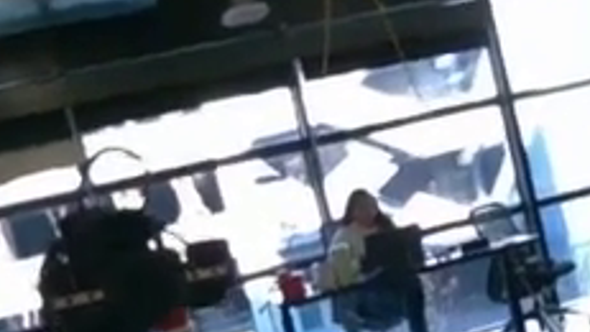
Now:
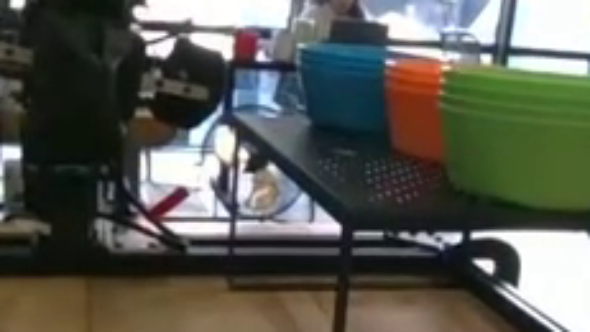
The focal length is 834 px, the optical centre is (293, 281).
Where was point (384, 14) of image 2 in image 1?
[410, 198]
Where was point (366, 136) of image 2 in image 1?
out of view
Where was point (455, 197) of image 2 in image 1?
out of view
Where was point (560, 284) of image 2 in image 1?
out of view
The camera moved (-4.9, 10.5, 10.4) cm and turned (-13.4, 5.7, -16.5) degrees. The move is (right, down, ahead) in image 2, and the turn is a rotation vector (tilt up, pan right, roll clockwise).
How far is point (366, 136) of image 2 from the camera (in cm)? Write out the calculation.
In image 1: out of view, so can't triangulate
Depth ~ 63.3 cm
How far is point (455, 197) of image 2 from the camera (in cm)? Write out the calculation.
In image 1: out of view, so can't triangulate
Depth ~ 45.9 cm
